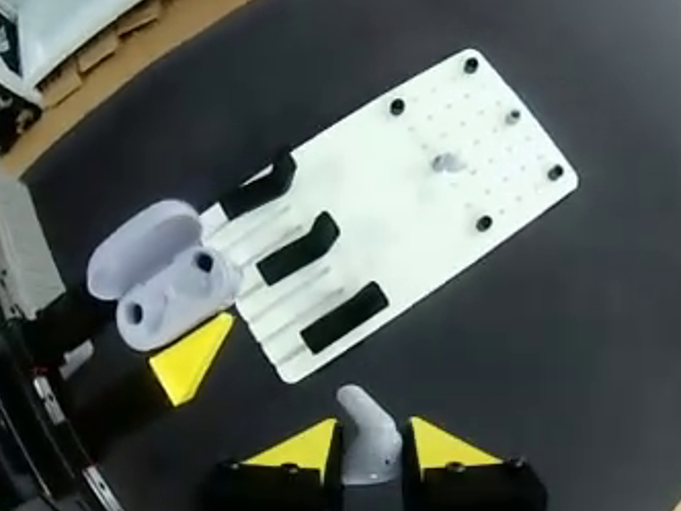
Q: I need to know which of the point at (x=277, y=442) and the open case at (x=169, y=278) is farther from the camera.
A: point at (x=277, y=442)
Q: Find the distance between the point at (x=277, y=356) and the open case at (x=169, y=278). [centimeters] Leave out the unit.
A: 19.9
Q: Find the depth of the point at (x=335, y=159). [centimeters] Leave out the unit.
A: 35.1
Q: Depth reading at the point at (x=538, y=362)? [centimeters] Leave out the unit.
A: 31.8
Q: Work out how far the point at (x=277, y=356) is from the camera's viewpoint. [centimeters] Leave out the unit.
A: 33.3
Q: Now determine: the point at (x=273, y=407) or the point at (x=76, y=42), which is farther from the camera?
A: point at (x=76, y=42)
